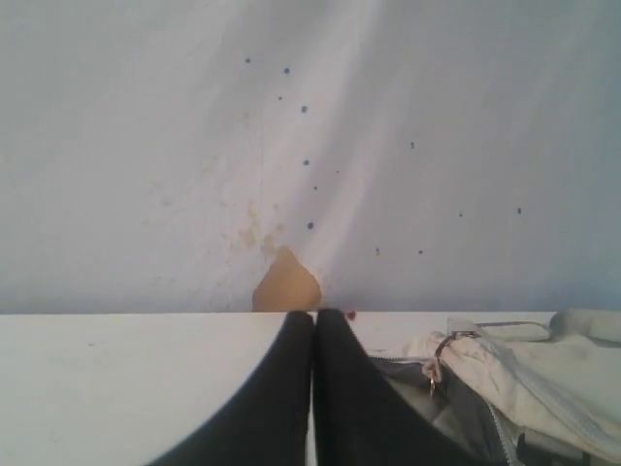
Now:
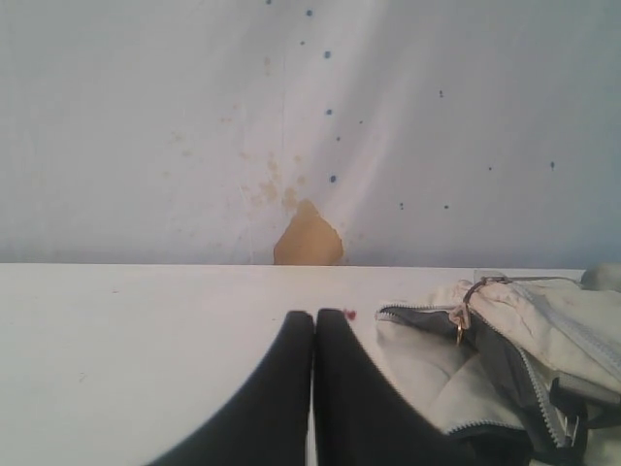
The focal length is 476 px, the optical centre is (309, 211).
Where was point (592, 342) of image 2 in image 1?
[554, 398]
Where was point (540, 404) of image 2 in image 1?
[508, 460]
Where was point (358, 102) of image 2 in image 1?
[334, 153]
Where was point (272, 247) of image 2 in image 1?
[251, 293]
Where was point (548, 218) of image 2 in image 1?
[518, 262]
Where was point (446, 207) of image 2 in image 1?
[421, 252]
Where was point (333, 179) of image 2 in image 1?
[310, 226]
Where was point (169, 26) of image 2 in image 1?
[151, 82]
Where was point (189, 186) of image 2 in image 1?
[169, 234]
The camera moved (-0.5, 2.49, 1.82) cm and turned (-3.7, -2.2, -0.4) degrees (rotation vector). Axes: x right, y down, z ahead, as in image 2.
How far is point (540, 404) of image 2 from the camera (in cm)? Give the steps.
In image 1: (508, 460)
Lens distortion: small
Corrected for the turn = (508, 460) rotated by (3.7, 2.2, 0.4) degrees = (522, 427)
Disparity in y = 427 − 404 = 23 px
Pixels from centre = 427 − 211 = 216 px
Depth = (focal length × move down − pixels from centre × move ahead) / disparity = (476 × 2.49 − 216 × 1.82) / 23 = (1185.24 − 393.12) / 23 = 792.12 / 23 = 34.4 cm
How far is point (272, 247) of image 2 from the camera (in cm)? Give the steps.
In image 1: (251, 293)
Lens distortion: small
Corrected for the turn = (251, 293) rotated by (3.7, 2.2, 0.4) degrees = (269, 261)
Disparity in y = 261 − 247 = 14 px
Pixels from centre = 261 − 211 = 50 px
Depth = (focal length × move down − pixels from centre × move ahead) / disparity = (476 × 2.49 − 50 × 1.82) / 14 = (1185.24 − 91) / 14 = 1094.24 / 14 = 78.2 cm
